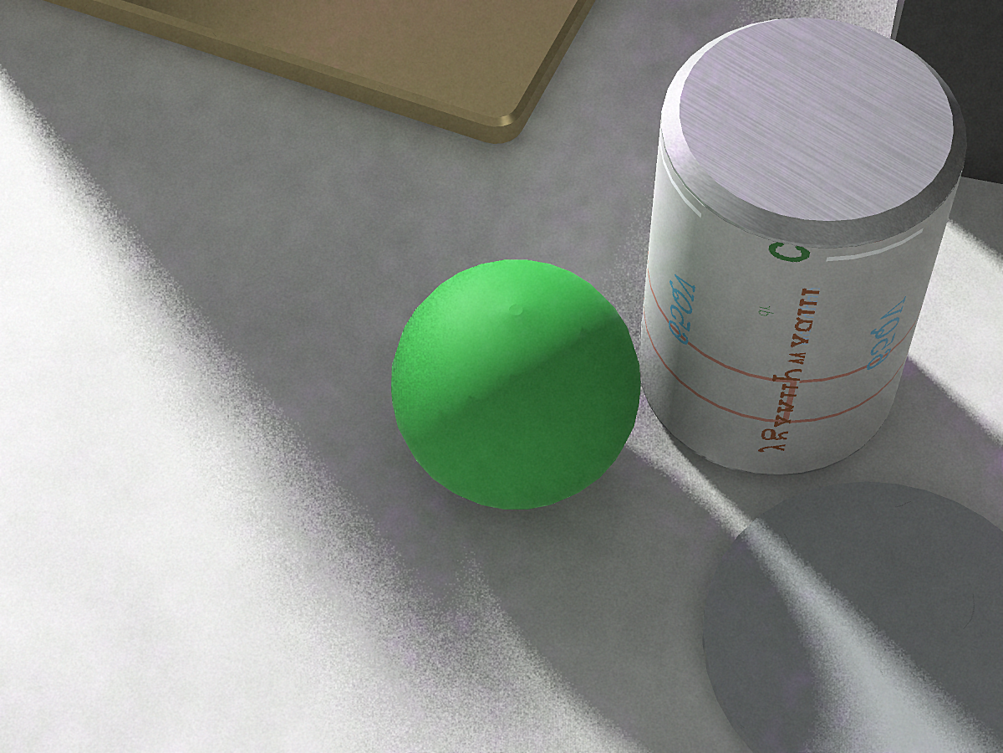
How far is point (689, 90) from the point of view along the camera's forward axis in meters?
0.46

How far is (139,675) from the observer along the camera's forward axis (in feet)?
1.61

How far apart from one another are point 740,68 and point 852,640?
151mm

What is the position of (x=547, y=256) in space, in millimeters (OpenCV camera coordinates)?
(14, -36, 570)

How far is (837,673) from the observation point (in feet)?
1.59

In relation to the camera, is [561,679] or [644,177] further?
[644,177]

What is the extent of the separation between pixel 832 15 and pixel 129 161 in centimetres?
23.6

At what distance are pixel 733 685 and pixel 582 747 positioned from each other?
42 mm

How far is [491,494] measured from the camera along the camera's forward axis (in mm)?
486

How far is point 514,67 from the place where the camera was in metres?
0.60

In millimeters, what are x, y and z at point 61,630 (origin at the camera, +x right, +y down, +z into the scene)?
(-117, 67, 499)

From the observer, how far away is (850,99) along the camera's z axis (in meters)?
0.46

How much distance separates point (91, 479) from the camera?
0.53 m

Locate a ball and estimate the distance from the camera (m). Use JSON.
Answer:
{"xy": [516, 384], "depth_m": 0.469}

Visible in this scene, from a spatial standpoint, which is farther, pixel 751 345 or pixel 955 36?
pixel 955 36

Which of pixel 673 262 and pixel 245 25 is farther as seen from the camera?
pixel 245 25

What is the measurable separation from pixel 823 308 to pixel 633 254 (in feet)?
0.40

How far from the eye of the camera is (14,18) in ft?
2.06
